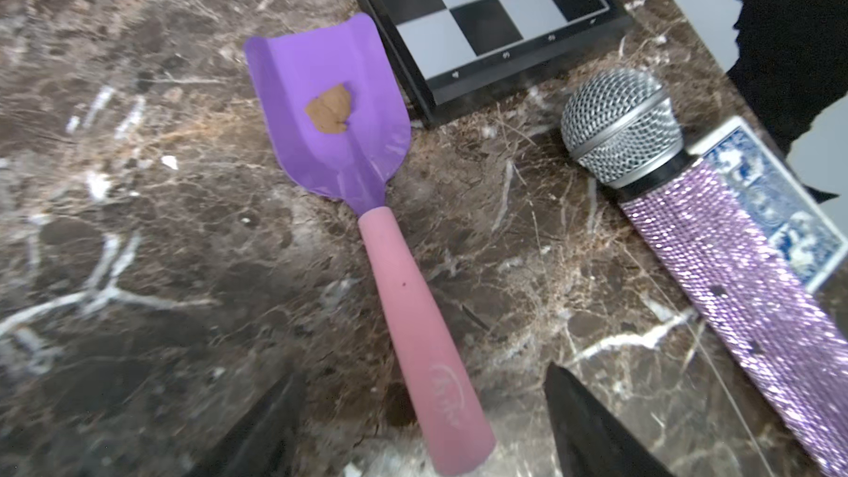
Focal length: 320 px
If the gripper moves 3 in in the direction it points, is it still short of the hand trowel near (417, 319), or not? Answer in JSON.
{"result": false}
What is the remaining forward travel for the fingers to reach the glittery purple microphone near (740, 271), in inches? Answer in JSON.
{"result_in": 2.0}
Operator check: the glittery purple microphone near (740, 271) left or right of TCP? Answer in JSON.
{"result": "right"}
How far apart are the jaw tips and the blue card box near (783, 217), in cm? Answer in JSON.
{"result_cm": 22.4}
